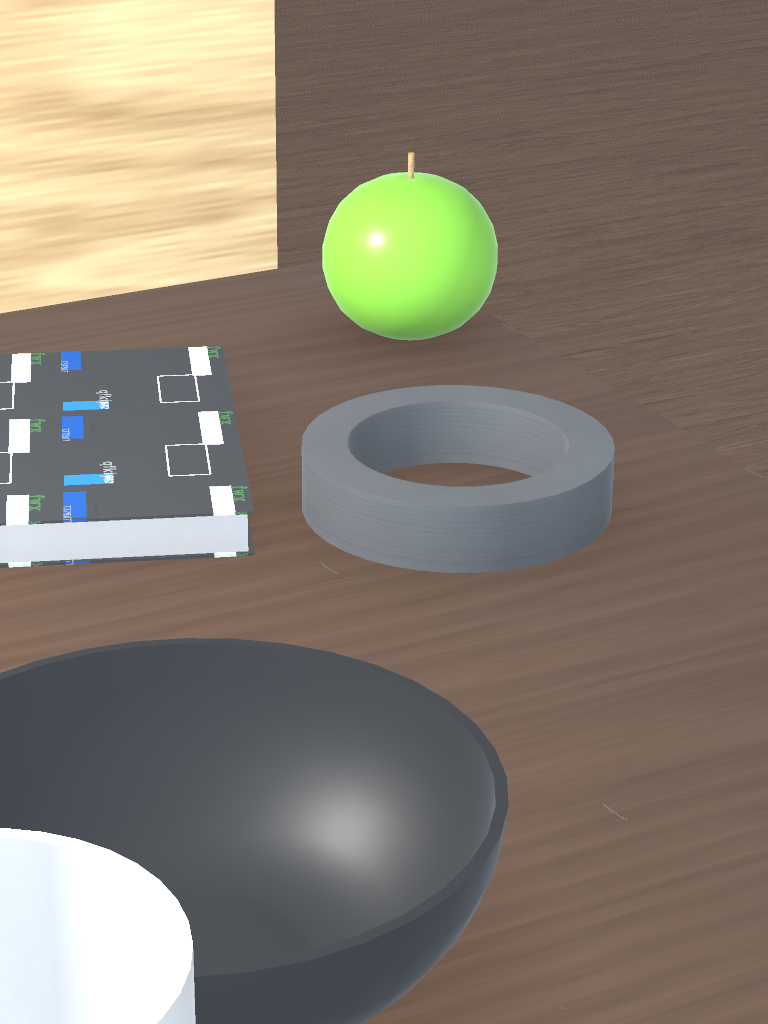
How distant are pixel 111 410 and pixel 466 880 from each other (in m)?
0.382

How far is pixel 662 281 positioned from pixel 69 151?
8.411 ft

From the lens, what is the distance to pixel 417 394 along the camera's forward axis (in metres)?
0.865

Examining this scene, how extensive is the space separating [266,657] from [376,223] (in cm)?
35.8

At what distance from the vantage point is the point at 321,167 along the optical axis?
418.4 cm

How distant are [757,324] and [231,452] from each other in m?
2.712

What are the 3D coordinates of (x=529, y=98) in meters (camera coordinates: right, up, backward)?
(0.280, 0.794, -4.620)

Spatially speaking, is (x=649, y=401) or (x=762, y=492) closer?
(x=762, y=492)

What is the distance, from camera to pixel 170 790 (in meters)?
0.626

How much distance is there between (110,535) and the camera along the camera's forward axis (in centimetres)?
78.9

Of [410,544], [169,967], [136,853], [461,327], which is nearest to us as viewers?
[169,967]

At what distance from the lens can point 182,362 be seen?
915 millimetres

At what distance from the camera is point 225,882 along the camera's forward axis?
611 mm

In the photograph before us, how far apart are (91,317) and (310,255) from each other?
9.035 feet

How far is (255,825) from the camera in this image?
62.2 centimetres

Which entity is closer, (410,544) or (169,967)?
(169,967)

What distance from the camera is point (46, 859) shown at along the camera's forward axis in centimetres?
43.6

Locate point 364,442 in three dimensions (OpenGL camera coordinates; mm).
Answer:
(-7, 24, -847)

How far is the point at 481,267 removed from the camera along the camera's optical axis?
3.147 ft

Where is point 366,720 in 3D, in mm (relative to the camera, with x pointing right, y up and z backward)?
(-4, -53, -617)

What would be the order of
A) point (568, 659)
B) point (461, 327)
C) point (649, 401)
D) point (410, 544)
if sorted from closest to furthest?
1. point (568, 659)
2. point (410, 544)
3. point (461, 327)
4. point (649, 401)

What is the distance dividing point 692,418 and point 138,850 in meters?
2.575
